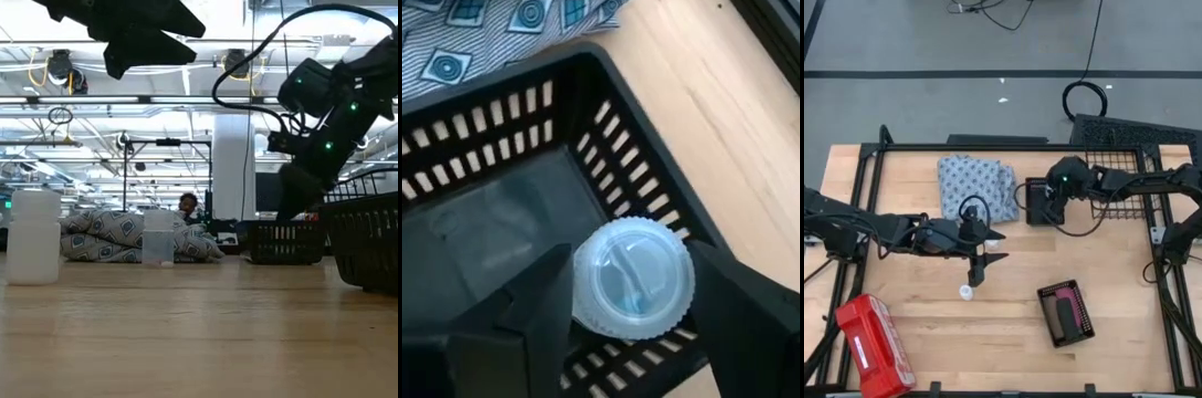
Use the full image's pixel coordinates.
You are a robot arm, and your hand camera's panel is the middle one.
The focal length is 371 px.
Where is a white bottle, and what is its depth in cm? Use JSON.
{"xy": [633, 277], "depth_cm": 9.6}
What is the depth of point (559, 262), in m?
0.088
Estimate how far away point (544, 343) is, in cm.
7.0
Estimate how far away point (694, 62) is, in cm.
20.9
